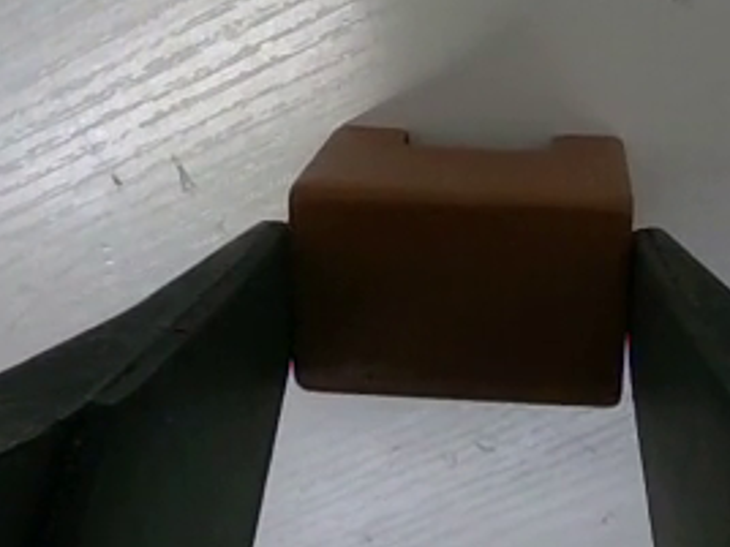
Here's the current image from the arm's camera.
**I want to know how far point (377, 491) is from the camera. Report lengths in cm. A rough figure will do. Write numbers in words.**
Nineteen centimetres

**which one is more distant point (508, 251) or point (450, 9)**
Point (450, 9)

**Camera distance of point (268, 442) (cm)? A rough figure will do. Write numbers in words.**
Fourteen centimetres

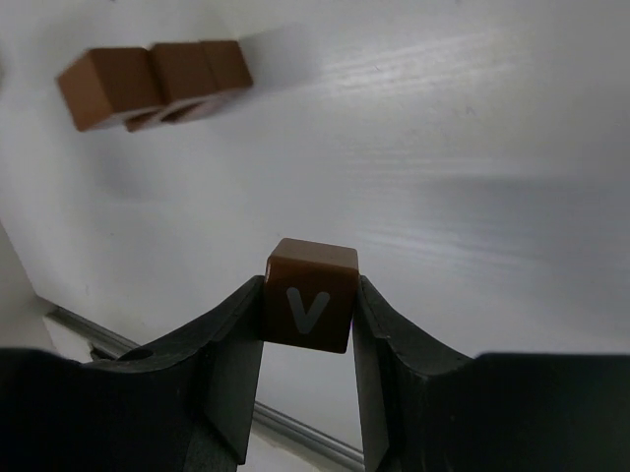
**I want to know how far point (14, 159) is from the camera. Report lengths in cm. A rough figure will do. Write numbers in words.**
Fifty-three centimetres

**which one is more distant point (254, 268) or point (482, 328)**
Point (254, 268)

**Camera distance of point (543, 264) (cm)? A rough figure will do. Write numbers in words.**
Eighteen centimetres

